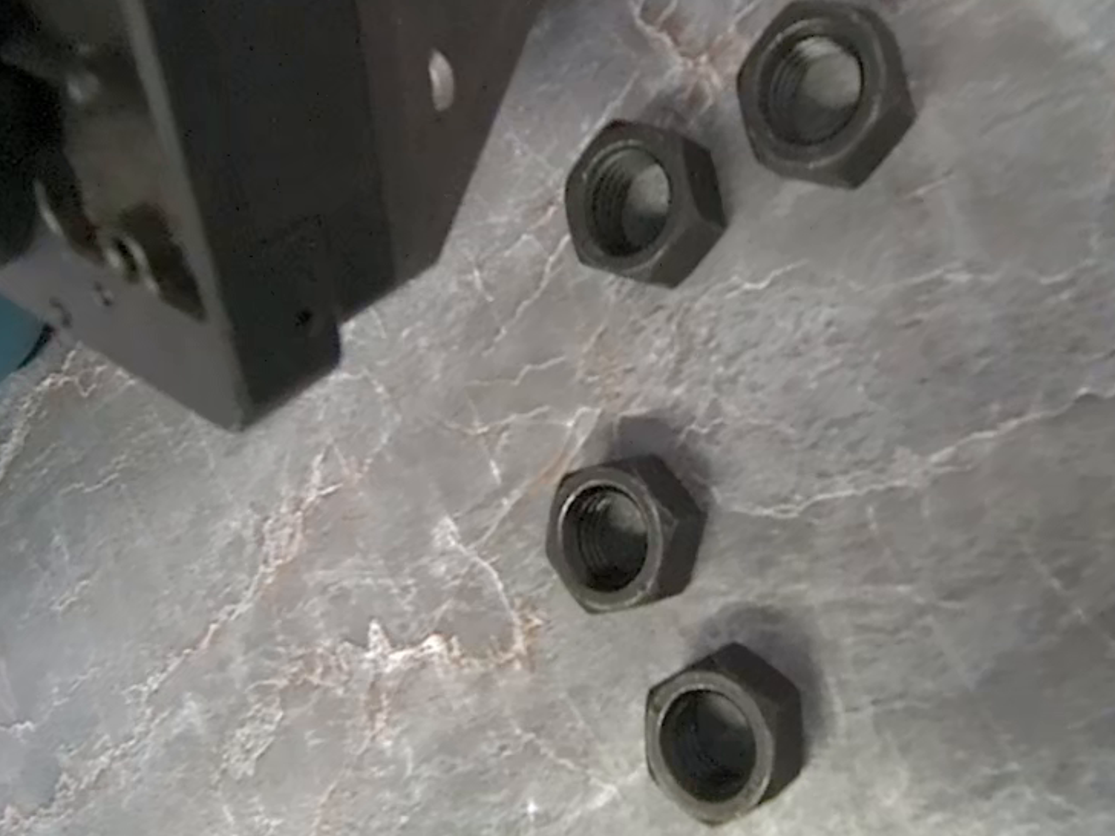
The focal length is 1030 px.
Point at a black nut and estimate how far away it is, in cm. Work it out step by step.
Pixel: (723, 709)
Endpoints: (655, 775), (798, 693)
Span in pixels = sqrt((798 - 655)**2 + (775 - 693)**2) = 165 px
True span ~ 2.3 cm
Depth = focal length * true span / span in pixels = 1030 * 2.3 / 165 = 14.4 cm
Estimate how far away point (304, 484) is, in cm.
19.3
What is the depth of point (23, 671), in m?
0.237
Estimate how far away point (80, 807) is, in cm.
22.9
